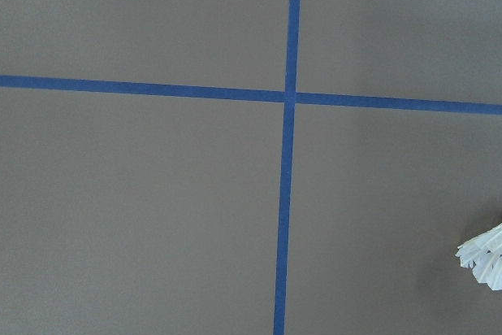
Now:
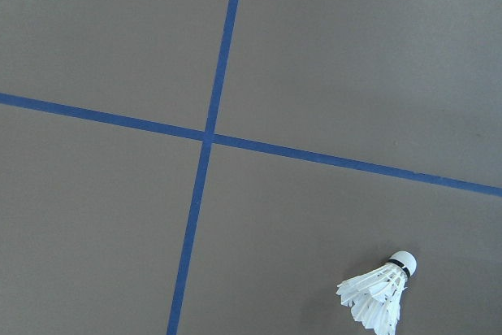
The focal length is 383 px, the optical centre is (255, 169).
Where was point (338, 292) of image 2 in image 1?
[457, 254]
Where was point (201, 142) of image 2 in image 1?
[282, 104]
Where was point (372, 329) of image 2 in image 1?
[501, 290]
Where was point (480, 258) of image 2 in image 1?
out of view
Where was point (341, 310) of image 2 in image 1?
[461, 272]
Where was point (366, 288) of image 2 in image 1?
[500, 247]
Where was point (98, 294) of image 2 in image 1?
[196, 283]
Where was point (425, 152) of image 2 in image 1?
out of view
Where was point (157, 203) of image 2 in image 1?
[245, 179]
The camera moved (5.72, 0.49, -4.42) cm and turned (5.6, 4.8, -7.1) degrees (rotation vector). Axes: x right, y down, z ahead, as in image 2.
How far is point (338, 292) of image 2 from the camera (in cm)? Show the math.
In image 1: (457, 254)
Lens distortion: small
Corrected for the turn = (457, 254) rotated by (-5.6, -4.8, 7.1) degrees = (409, 313)
Shift in x = 409 − 338 = 71 px
Pixels from centre = 409 − 255 = 154 px
Depth = (focal length × move right − pixels from centre × move ahead) / shift = (383 × 5.72 − 154 × (-4.42)) / 71 = (2190.76 − (-680.68)) / 71 = 2871.44 / 71 = 40.4 cm
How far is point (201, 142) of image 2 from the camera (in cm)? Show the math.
In image 1: (282, 104)
Lens distortion: small
Corrected for the turn = (282, 104) rotated by (-5.6, -4.8, 7.1) degrees = (255, 144)
Shift in x = 255 − 201 = 54 px
Pixels from centre = 255 − 255 = 0 px
Depth = (focal length × move right − pixels from centre × move ahead) / shift = (383 × 5.72 − 0 × (-4.42)) / 54 = (2190.76 − 0) / 54 = 2190.76 / 54 = 40.6 cm
